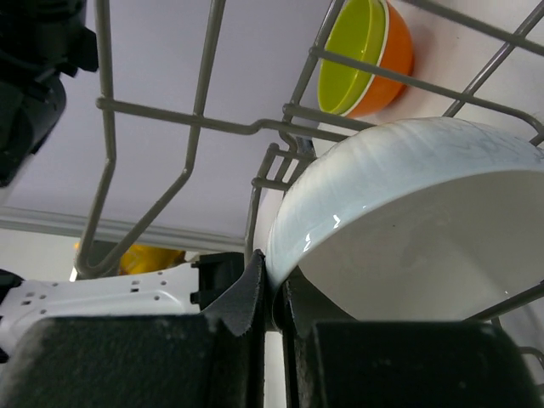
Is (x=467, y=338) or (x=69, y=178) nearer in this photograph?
(x=467, y=338)

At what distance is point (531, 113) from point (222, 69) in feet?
1.324

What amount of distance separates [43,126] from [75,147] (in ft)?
1.218

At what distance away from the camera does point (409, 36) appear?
301mm

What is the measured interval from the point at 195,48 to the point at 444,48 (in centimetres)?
33.0

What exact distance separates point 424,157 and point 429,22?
286mm

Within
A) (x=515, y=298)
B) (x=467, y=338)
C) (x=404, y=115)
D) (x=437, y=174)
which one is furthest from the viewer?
(x=404, y=115)

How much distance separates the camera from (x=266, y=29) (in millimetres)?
455

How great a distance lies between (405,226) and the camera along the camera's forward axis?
0.170 metres

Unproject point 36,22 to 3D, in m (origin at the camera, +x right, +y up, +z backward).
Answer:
(-0.143, 0.111, -0.196)

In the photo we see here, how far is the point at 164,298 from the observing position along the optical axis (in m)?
0.346

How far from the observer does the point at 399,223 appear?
0.169 meters

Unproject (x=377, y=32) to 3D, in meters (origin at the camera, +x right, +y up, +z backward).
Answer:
(0.083, 0.149, -0.279)

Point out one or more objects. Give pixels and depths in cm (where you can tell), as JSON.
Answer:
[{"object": "white bowl", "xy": [408, 221], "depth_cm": 16.8}, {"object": "green-and-orange bowl", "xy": [365, 55]}]

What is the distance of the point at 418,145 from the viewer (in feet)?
0.328

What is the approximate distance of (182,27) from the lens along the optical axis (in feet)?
1.457

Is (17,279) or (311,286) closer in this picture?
(311,286)

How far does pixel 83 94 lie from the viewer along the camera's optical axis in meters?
0.494
